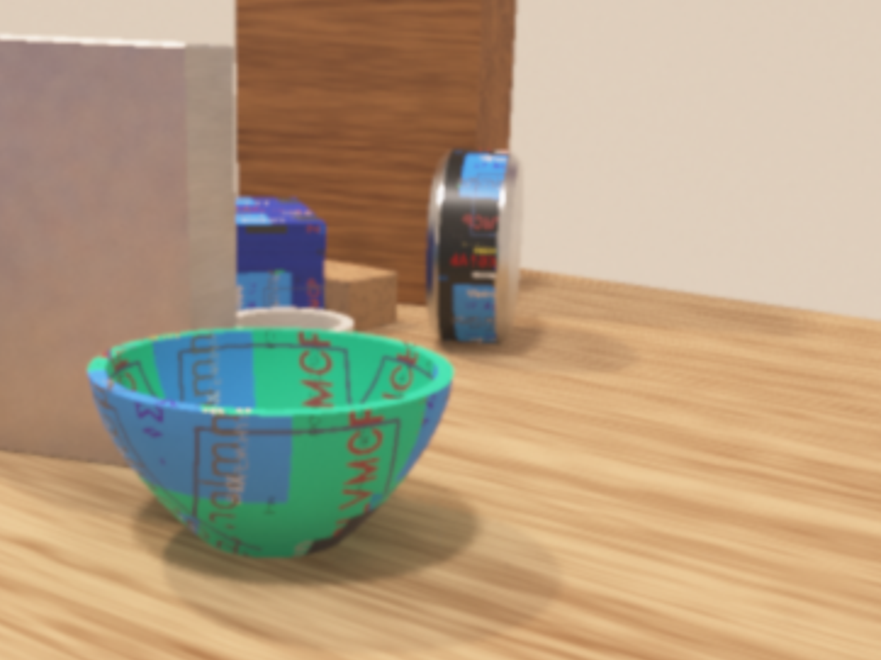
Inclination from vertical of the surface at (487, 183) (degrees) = 48
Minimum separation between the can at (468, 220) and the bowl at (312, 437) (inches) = 6.4
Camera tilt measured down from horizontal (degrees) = 12
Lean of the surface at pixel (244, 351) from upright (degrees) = 13
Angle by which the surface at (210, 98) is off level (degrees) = 90
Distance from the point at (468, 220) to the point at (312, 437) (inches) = 10.1
